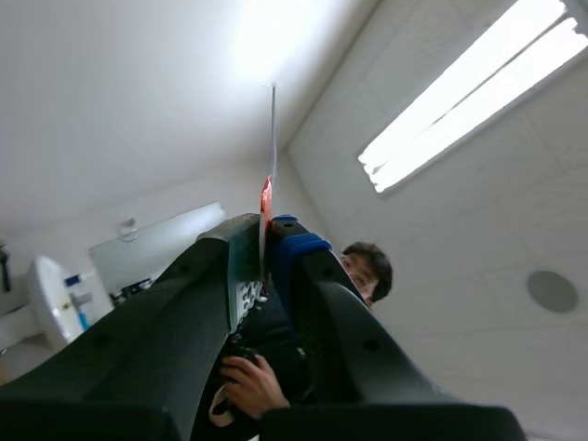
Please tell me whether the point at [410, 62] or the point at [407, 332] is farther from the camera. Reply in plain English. The point at [407, 332] sits farther back.
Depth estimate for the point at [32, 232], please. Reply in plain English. Roughly 7.0 feet from the viewpoint.
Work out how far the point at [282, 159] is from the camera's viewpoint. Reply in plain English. About 8.8 feet.
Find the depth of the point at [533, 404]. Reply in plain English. 5.2 feet, roughly.
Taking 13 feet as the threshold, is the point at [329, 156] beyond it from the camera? No
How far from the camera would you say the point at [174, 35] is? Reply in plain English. That's 4.2 feet.
